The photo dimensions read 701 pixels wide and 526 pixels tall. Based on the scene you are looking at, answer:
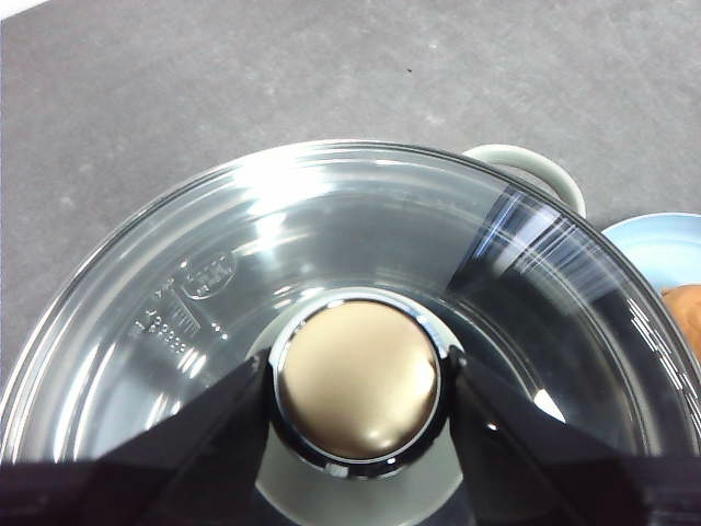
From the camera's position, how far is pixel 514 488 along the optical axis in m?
0.084

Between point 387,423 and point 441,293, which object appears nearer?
point 387,423

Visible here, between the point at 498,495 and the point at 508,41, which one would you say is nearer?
the point at 498,495

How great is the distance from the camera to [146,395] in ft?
0.677

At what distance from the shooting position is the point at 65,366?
0.599 ft

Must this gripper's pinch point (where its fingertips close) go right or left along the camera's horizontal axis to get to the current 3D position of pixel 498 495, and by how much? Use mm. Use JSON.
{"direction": "right", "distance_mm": 26}

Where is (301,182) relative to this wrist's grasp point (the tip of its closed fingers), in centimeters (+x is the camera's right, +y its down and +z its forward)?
(-2.5, -6.3, 8.7)

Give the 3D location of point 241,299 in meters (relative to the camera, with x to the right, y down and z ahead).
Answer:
(-0.054, 0.016, 0.227)

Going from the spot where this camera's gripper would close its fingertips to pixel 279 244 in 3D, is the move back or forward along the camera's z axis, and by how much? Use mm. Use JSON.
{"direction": "forward", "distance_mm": 93}

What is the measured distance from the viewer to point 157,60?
0.442m

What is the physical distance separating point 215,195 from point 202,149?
20.4 cm

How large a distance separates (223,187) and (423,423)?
0.146 metres

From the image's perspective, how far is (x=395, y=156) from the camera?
8.74 inches

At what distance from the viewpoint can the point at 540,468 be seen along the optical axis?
75 mm

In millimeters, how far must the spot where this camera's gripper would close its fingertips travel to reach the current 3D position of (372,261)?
106

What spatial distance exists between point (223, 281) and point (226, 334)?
2.6 centimetres

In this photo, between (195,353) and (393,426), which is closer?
(393,426)

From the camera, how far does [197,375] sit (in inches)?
8.78

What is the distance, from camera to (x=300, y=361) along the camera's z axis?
4.31 inches

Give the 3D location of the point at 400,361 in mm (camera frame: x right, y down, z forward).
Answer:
(9, 21, 109)

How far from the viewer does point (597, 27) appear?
468mm

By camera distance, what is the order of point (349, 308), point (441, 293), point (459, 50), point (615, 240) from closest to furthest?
point (349, 308) < point (441, 293) < point (615, 240) < point (459, 50)

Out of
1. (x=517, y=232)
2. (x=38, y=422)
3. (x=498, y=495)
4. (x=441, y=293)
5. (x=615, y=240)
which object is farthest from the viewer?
(x=615, y=240)

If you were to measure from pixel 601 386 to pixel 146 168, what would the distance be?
34.5 cm

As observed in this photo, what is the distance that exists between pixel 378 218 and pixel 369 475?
139 mm

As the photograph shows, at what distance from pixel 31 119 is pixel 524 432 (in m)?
0.466

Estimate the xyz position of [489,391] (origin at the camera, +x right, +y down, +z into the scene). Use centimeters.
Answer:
(2.7, 2.6, 10.2)
